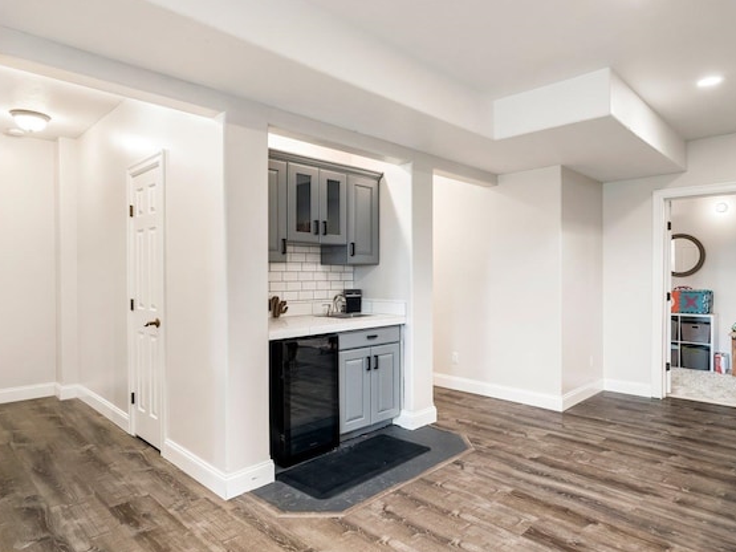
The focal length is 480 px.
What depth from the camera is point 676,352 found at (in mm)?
6562

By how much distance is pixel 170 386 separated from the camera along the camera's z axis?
343 centimetres

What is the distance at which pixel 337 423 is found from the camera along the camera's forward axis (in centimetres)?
354

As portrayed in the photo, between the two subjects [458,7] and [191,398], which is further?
[191,398]

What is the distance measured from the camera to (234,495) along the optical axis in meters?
2.84

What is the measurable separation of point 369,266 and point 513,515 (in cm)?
247

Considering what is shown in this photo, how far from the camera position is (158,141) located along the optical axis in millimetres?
3552

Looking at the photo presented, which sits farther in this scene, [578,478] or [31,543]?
[578,478]

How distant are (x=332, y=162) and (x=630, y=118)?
228 cm

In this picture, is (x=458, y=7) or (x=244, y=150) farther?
(x=244, y=150)

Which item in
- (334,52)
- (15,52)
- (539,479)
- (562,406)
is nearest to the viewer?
(15,52)

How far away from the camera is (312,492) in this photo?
2879 mm

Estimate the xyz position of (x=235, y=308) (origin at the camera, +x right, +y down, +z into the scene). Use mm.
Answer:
(-781, 192, 2867)

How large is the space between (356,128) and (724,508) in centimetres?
328

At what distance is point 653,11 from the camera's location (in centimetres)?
245

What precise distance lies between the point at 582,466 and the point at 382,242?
7.70ft

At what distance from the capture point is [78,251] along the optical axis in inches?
203

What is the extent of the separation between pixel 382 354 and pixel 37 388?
3.82m

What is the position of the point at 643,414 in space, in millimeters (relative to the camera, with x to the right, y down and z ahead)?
(2587, 1298, 4406)

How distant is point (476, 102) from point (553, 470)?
264 centimetres

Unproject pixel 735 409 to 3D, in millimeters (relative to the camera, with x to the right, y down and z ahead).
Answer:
(3573, 1295, 4539)

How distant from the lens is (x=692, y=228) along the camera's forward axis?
677 centimetres

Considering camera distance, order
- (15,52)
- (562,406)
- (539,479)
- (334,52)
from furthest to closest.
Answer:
(562,406), (539,479), (334,52), (15,52)
